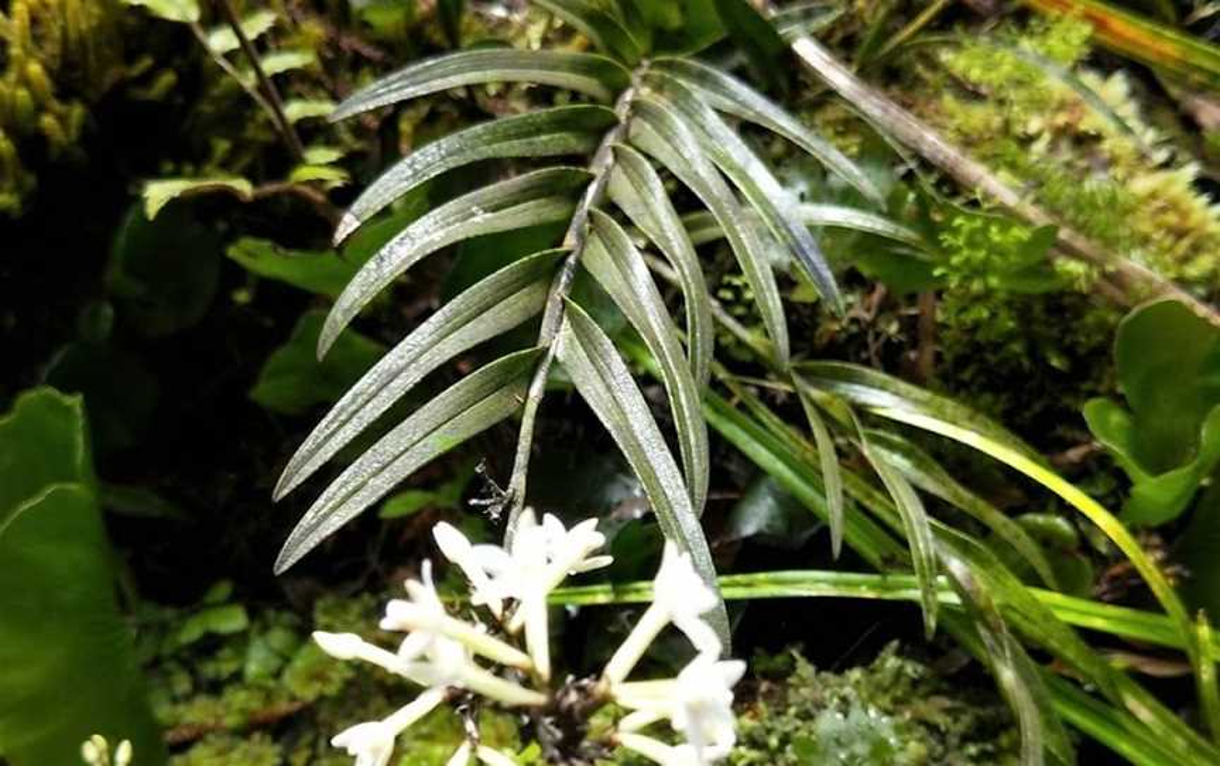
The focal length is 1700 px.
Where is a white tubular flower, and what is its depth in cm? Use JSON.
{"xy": [667, 609], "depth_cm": 25.9}
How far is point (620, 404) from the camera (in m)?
0.304
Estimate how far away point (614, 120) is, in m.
0.368
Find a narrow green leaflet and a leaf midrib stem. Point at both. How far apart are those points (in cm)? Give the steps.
Narrow green leaflet: pixel (637, 440), depth ~ 29.9 cm
Leaf midrib stem: pixel (564, 289), depth ~ 32.5 cm
Gap in the image plane ~ 3.1 cm
Depth gap = 32.5 - 29.9 = 2.6 cm
Distance = sqrt(gap in the image plane**2 + depth gap**2) = sqrt(3.1**2 + 2.6**2) = 4.0 cm
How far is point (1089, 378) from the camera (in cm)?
40.3
